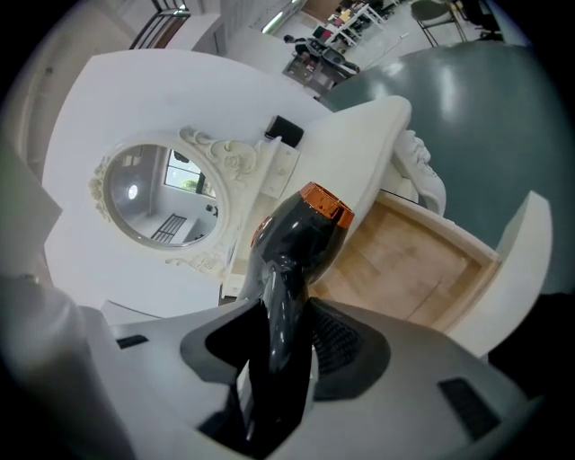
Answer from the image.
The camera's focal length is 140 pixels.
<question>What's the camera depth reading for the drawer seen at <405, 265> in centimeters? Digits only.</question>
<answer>20.2</answer>
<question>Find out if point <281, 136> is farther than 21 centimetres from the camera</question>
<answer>yes</answer>
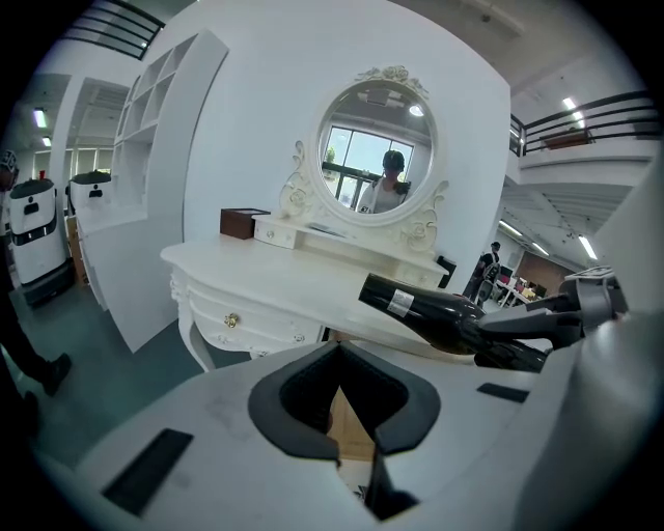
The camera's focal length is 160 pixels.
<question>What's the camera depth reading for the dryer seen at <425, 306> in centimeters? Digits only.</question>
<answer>18.1</answer>
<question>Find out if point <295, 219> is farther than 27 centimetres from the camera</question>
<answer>yes</answer>
